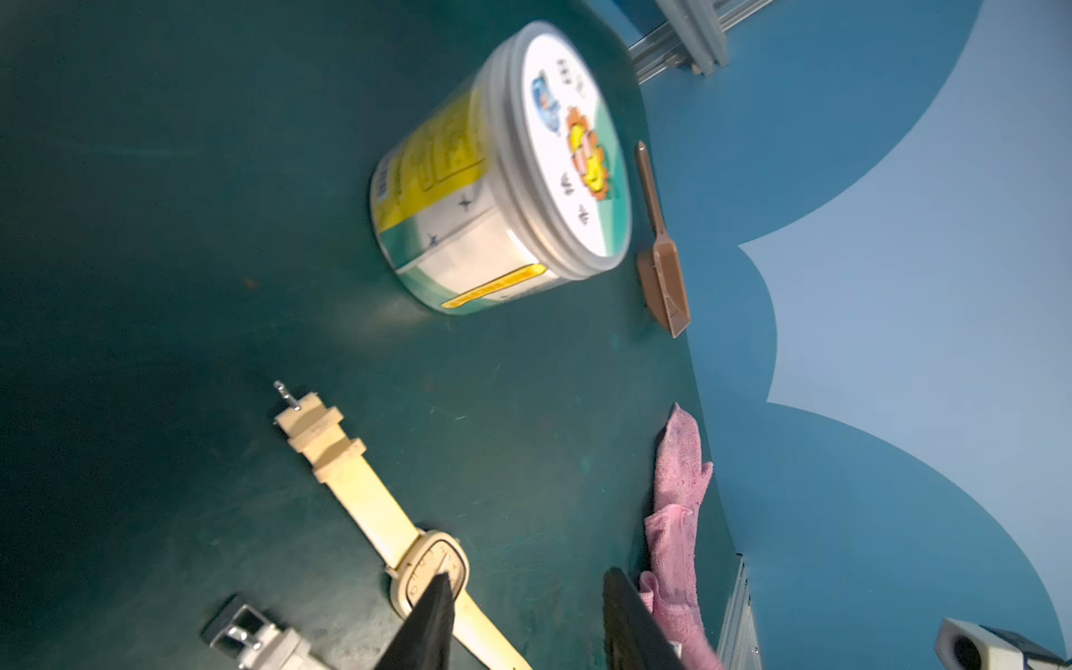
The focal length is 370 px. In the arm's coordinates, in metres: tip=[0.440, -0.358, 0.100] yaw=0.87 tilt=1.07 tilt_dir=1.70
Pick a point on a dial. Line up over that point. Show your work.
Dial: pixel (422, 560)
Where the gripper would land: (365, 539)
Offset right in the picture ≈ 0.025 m
Offset up in the picture ≈ -0.011 m
Picture right, in the arm's axes = (cos(yaw), sin(yaw)) = (cos(0.87), sin(0.87)) = (0.645, 0.764)
Picture up, in the arm's axes = (-sin(yaw), cos(yaw)) = (-0.764, 0.645)
Move = offset right × picture right + offset up × picture up = 0.025 × (0.645, 0.764) + (-0.011) × (-0.764, 0.645) = (0.025, 0.012) m
Target = tip + move = (0.440, -0.358) + (0.025, 0.012) = (0.465, -0.346) m
Length of the move = √(0.025² + 0.012²) = 0.028 m
Already lined up (within 0.02 m)? 0.028 ≥ 0.02, so no
